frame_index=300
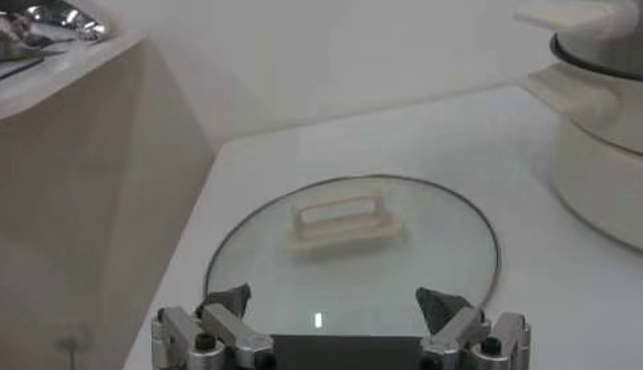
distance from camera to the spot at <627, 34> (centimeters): 28.5
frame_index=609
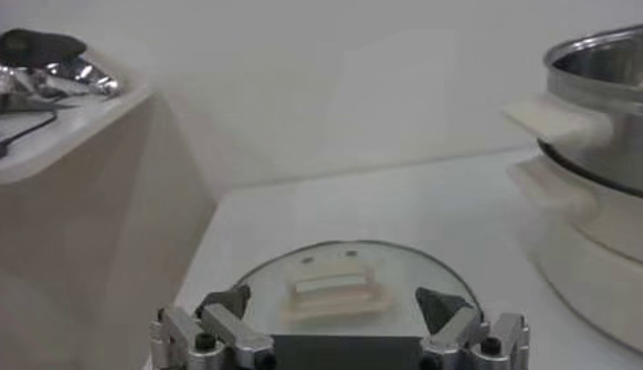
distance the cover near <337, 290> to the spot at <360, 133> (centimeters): 36.2
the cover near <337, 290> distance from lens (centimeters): 41.6
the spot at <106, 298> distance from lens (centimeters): 89.4
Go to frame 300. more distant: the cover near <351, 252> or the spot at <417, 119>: spot at <417, 119>
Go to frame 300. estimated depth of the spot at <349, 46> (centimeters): 67.7
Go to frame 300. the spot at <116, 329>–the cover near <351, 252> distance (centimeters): 80.3
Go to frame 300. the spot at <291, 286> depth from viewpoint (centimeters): 40.7
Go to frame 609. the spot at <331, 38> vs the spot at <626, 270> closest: spot at <626, 270>
